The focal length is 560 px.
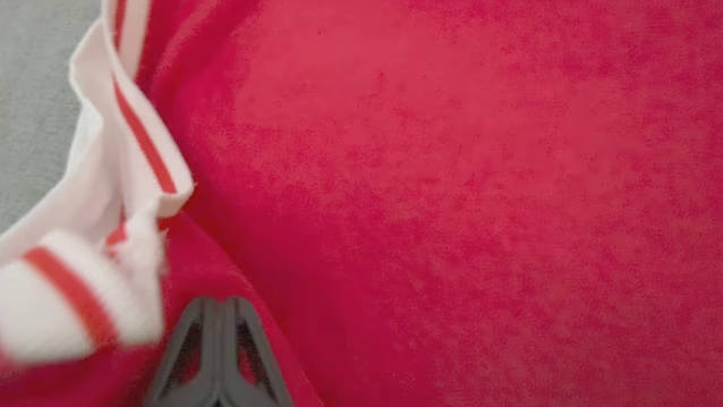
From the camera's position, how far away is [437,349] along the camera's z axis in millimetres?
112

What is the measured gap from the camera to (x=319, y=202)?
13.2cm

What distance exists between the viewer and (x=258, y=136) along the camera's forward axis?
0.484 feet

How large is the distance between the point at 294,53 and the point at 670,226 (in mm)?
94

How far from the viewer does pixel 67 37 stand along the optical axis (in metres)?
0.27

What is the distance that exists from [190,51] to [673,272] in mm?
128

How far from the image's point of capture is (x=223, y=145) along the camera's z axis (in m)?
0.15

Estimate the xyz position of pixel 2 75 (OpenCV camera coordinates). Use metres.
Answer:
(-0.200, -0.076, 0.290)

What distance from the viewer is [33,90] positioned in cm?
26.0

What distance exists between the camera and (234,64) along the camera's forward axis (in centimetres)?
16.0

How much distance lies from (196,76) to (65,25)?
16.0 cm

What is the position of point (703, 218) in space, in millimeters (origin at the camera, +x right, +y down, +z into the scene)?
(55, 3, 107)

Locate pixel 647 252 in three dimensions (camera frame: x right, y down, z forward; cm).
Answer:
(4.7, 0.9, 10.8)

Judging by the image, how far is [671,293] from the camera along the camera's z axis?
0.10 metres

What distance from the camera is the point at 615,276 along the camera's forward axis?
0.354 ft

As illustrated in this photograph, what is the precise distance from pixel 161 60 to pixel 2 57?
8.23 inches
